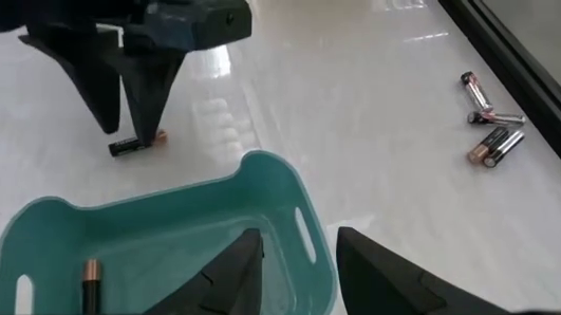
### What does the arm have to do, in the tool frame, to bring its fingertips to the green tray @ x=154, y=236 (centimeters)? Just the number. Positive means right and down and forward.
-8.7, 5.5, 11.1

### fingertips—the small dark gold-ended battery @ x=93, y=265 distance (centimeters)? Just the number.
16.4

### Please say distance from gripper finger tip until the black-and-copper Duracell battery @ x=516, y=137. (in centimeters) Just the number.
26.1

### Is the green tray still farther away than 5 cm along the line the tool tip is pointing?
Yes.

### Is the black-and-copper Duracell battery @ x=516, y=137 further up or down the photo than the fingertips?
Up.

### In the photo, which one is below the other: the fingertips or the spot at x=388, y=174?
The fingertips.

